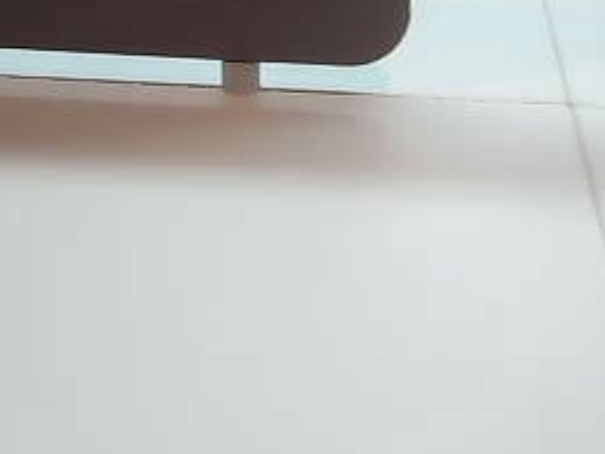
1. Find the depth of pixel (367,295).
It's 441 millimeters away.
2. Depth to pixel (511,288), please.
That's 444 millimeters.
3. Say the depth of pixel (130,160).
I'd estimate 552 millimeters.
